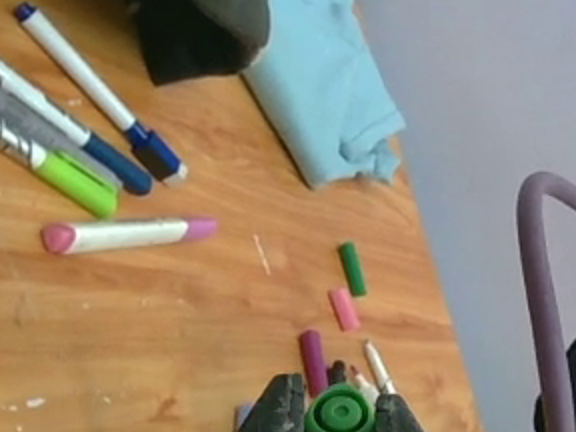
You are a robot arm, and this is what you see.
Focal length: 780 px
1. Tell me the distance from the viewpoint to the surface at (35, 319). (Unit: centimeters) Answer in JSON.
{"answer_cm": 30.4}
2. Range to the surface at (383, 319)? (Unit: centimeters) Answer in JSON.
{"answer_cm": 63.4}
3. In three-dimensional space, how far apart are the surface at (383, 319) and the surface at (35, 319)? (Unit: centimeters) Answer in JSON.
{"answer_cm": 37.6}
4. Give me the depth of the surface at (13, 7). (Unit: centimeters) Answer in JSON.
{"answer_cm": 36.8}
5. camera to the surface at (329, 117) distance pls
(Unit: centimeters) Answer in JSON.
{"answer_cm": 60.4}
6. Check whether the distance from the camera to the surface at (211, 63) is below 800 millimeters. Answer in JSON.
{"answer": true}
